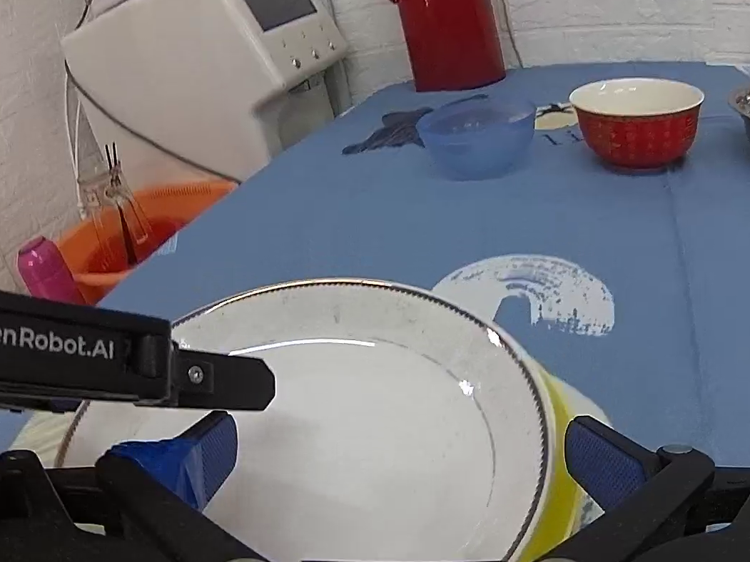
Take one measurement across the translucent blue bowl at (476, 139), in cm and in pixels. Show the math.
True span ~ 8.9 cm
Edge pixels: (424, 146), (534, 130)
Span in pixels = sqrt((534 - 424)**2 + (146 - 130)**2) = 111 px
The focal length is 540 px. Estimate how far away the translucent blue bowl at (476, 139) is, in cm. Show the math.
Distance from the camera = focal length * true span / span in pixels = 540 * 8.9 / 111 = 43.3 cm
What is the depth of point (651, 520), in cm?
6.7
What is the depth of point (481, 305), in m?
0.284
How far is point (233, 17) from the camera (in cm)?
64.3
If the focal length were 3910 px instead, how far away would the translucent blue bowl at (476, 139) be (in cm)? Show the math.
Distance from the camera = focal length * true span / span in pixels = 3910 * 8.9 / 111 = 313.5 cm
